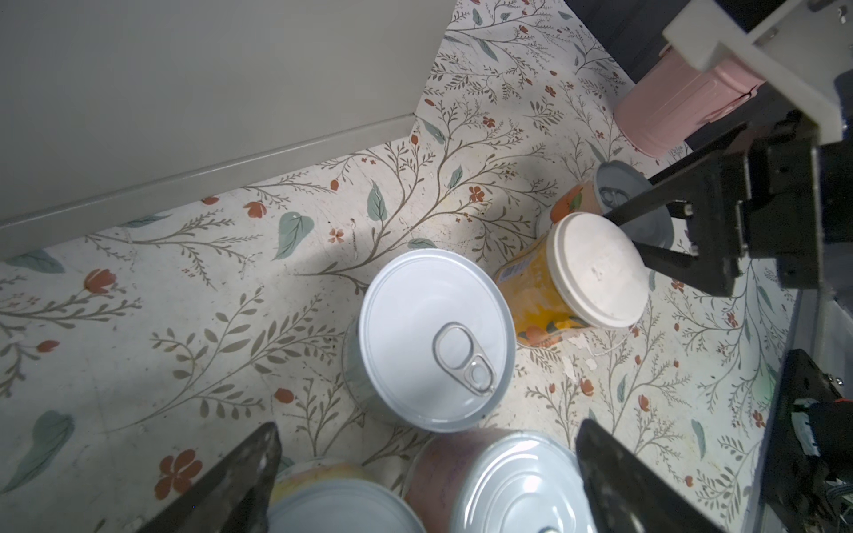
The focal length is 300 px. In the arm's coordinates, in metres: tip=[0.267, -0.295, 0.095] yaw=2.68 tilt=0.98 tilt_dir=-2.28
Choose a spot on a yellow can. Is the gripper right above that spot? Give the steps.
Yellow can: pixel (575, 282)
Going straight down, the gripper lands at: (372, 435)
Gap right in the picture ≈ 0.086 m
Gap up in the picture ≈ 0.065 m
Picture right, in the arm's axes = (cos(yaw), sin(yaw)) = (cos(2.68), sin(2.68)) = (-0.895, 0.445)
Picture up, in the arm's axes = (-sin(yaw), cos(yaw)) = (-0.445, -0.895)
Move = gap right × picture right + gap up × picture up = 0.086 × (-0.895, 0.445) + 0.065 × (-0.445, -0.895) = (-0.106, -0.020) m
New position = tip + move = (0.267, -0.295) + (-0.106, -0.020) = (0.161, -0.315) m
Length of the move = √((-0.106)² + (-0.020)²) = 0.108 m
Lined up (within 0.02 m)? 0.108 ≥ 0.02, so no
